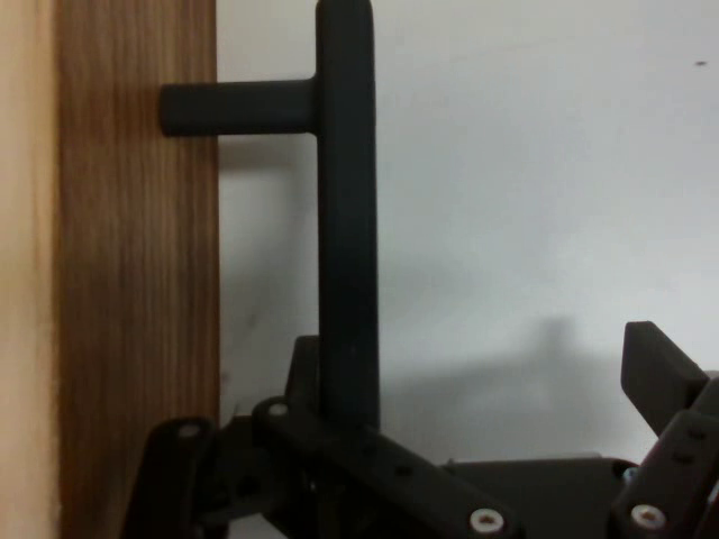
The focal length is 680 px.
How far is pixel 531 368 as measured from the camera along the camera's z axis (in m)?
0.227

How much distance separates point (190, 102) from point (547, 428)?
15.1 centimetres

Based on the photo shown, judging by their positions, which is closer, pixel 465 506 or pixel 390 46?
pixel 465 506

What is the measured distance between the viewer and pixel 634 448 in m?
0.223

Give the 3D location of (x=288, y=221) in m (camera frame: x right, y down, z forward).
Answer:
(-0.025, -0.016, 0.236)

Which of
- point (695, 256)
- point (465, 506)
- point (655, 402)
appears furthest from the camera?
point (695, 256)

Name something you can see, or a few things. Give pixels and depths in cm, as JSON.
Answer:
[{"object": "black handle", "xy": [345, 215], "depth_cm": 14.0}]

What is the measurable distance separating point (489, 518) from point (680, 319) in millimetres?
156

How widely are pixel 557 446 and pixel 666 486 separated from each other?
129 mm

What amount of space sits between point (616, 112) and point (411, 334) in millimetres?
101

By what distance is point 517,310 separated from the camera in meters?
0.228

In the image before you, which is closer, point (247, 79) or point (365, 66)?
point (365, 66)

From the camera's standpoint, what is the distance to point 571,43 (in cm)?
23.1

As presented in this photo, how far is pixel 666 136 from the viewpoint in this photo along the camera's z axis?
0.227m

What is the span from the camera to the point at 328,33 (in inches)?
5.75

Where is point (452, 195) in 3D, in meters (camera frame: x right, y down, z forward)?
(0.031, -0.025, 0.232)

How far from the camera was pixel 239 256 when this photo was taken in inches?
9.34

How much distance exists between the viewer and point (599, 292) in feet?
0.742
